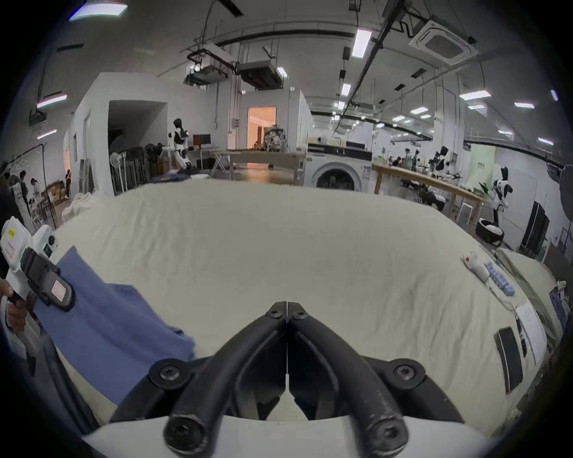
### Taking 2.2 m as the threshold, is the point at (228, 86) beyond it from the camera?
Yes.

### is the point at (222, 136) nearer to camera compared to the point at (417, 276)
No.

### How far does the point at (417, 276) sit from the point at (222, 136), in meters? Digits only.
6.64

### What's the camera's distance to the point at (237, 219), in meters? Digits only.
0.52

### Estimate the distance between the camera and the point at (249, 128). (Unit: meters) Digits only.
5.93

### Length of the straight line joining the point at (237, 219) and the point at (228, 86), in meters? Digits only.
6.72

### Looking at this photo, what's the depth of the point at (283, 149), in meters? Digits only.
1.61

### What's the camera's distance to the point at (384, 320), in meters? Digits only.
0.22

